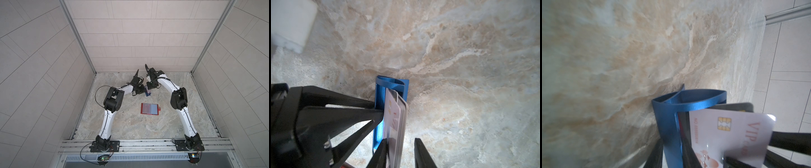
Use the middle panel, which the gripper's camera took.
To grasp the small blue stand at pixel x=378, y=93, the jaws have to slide left.
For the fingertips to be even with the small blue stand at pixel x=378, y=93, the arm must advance 50 millimetres.
